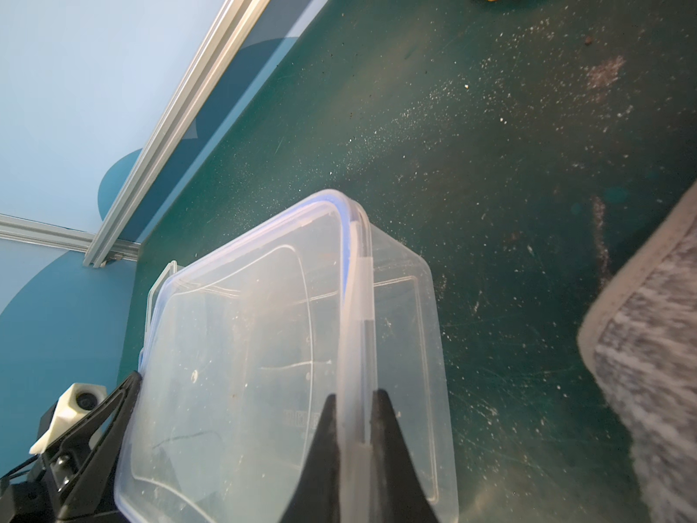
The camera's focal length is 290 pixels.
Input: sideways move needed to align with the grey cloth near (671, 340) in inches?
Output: It comes to 3.9 in to the right.
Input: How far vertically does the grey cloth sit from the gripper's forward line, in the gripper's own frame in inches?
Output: 0.9 in up relative to the gripper axis.
